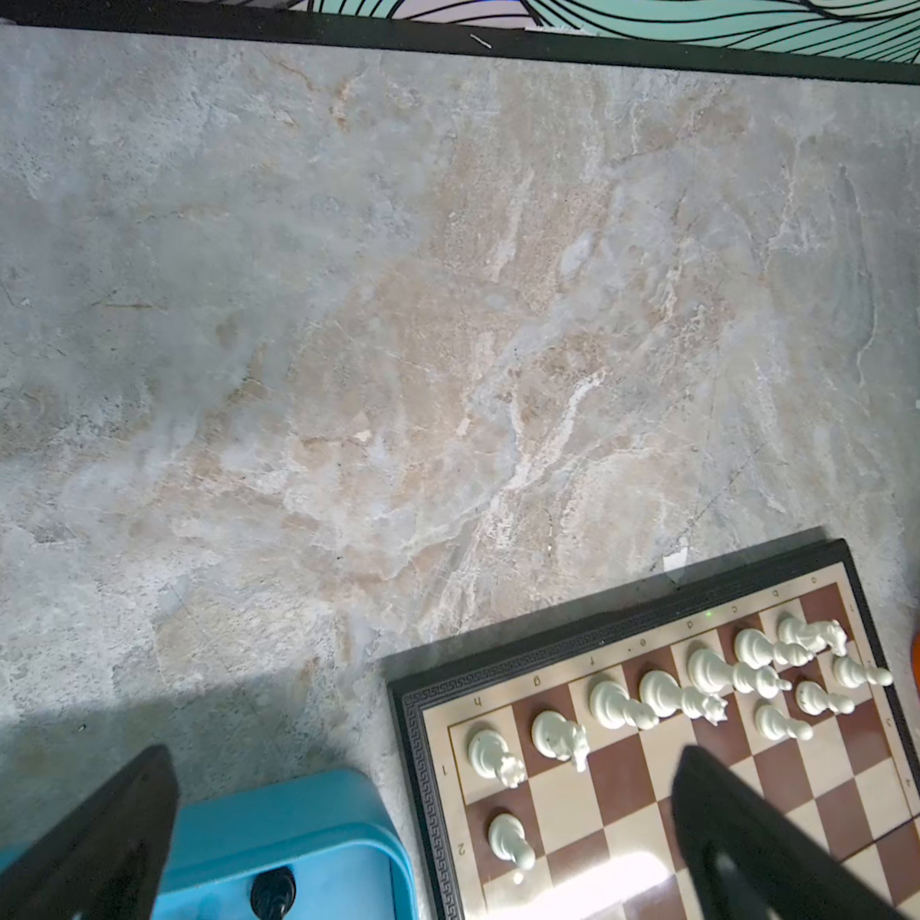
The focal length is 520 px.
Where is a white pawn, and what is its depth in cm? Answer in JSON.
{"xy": [497, 764], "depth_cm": 21.3}
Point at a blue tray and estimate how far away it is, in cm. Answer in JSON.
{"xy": [313, 826], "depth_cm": 18.1}
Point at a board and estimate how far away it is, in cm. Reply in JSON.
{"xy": [845, 780], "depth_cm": 28.2}
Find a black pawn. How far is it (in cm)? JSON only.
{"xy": [273, 889], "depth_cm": 20.5}
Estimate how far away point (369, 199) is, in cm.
28.3
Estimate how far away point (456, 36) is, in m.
0.331
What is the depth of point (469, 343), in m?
0.284
